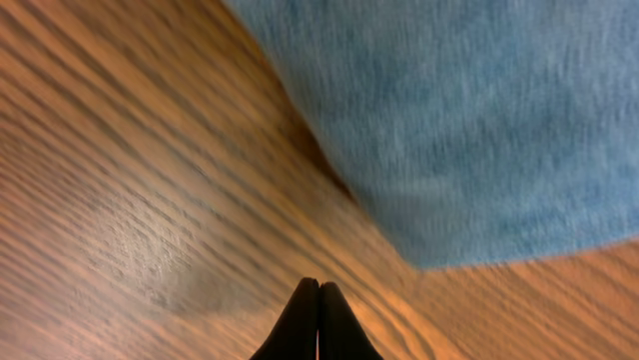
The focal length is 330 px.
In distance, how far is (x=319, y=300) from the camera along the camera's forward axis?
8.0 centimetres

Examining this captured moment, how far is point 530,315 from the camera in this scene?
14.9 centimetres

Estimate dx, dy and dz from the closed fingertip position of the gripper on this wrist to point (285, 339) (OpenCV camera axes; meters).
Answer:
(-0.006, -0.004, -0.035)

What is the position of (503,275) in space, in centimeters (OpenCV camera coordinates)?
(7.9, 4.1, 13.9)

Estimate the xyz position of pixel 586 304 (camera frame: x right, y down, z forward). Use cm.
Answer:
(12.5, 5.8, 15.0)

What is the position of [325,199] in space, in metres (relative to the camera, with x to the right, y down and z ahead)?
(0.002, 0.007, 0.119)

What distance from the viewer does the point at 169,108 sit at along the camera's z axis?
0.338 feet

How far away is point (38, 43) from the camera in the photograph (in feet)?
0.307

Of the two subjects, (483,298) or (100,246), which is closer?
(100,246)

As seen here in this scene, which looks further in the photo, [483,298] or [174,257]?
[483,298]

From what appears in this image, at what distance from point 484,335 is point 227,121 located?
0.483 ft

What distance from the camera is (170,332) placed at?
130 mm

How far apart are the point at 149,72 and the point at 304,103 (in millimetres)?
49

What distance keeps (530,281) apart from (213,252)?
136 mm

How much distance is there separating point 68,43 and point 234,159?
0.058 meters

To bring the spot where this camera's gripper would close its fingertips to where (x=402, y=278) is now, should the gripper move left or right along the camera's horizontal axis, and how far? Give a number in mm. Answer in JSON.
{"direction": "right", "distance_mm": 35}

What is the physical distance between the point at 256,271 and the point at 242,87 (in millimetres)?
69

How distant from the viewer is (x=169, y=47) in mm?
98

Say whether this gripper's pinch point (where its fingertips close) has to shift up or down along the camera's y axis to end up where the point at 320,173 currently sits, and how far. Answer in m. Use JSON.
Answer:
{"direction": "up", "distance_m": 0.036}

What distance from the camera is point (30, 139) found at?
102 mm

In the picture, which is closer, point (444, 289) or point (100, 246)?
point (100, 246)

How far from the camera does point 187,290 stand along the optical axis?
0.412ft

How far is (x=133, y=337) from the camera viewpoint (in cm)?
12.9

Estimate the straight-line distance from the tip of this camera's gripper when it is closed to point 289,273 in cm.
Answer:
3.4

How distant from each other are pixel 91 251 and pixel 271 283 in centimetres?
6.6
